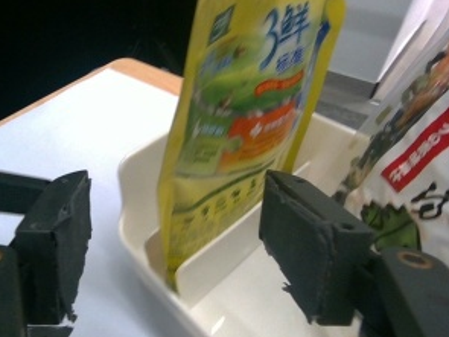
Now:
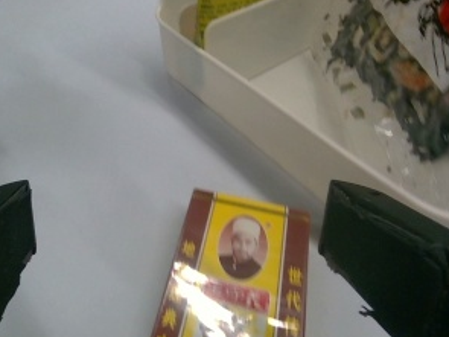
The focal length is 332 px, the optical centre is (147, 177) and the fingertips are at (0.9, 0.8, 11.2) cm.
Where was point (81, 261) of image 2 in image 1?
out of view
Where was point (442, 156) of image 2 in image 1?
out of view
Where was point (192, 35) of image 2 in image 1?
[163, 272]
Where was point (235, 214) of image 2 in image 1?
out of view
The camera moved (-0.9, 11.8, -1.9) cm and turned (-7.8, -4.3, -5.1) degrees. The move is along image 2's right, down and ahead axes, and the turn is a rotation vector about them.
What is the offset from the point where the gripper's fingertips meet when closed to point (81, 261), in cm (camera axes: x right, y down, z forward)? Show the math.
In image 1: out of view, so can't triangulate
Estimated depth: about 18.3 cm
Right of the camera = (x - centre x) * depth / focal length = (81 - 147) * 18.3 / 332 = -3.6 cm
Down from the camera = (y - centre y) * depth / focal length = (261 - 177) * 18.3 / 332 = 4.6 cm
From the fingertips = (right, down, depth) - fingertips = (-3.6, 4.6, 18.3) - (0.9, 0.8, 11.2) = (-4.5, 3.8, 7.1) cm
Between the fingers? no
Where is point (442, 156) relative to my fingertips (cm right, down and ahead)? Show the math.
In image 1: out of view, so can't triangulate
Estimated depth: about 14.6 cm
Right of the camera = (x - centre x) * depth / focal length = (442 - 147) * 14.6 / 332 = 13.0 cm
Down from the camera = (y - centre y) * depth / focal length = (156 - 177) * 14.6 / 332 = -0.9 cm
From the fingertips = (right, down, depth) - fingertips = (13.0, -0.9, 14.6) - (0.9, 0.8, 11.2) = (12.1, -1.7, 3.4) cm
Between the fingers? no
